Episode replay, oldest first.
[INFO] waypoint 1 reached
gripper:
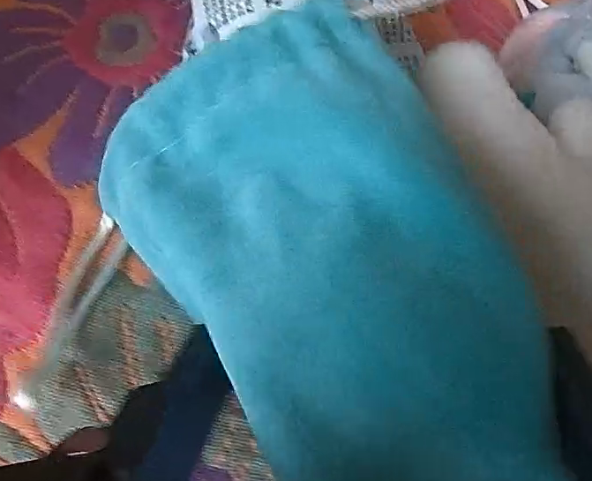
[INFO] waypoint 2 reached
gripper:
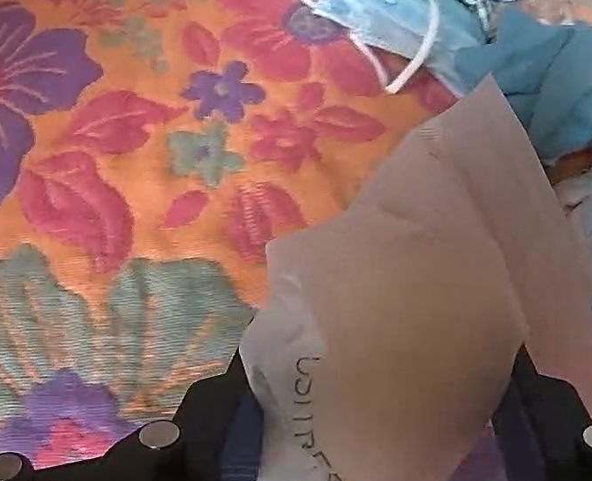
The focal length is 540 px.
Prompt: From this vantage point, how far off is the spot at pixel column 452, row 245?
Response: about 10.4 centimetres

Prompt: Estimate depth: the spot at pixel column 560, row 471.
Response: about 6.9 centimetres

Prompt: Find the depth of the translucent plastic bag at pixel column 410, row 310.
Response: about 9.5 centimetres

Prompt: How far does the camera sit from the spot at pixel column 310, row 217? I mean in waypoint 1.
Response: about 9.9 centimetres

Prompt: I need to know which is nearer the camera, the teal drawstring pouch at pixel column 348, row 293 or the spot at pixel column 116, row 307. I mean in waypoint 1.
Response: the teal drawstring pouch at pixel column 348, row 293

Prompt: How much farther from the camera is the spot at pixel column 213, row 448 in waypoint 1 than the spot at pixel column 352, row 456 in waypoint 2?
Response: 2.8 centimetres

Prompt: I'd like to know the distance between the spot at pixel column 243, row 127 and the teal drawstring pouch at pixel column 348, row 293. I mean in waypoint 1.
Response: about 3.9 centimetres

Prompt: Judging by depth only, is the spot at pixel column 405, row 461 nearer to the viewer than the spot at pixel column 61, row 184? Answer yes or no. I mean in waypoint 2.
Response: yes

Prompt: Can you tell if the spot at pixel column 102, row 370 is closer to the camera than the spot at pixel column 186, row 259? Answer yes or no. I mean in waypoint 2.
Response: yes

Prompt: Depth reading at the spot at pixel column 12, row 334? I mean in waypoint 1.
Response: about 11.7 centimetres

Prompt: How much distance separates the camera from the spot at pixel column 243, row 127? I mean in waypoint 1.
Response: about 10.6 centimetres

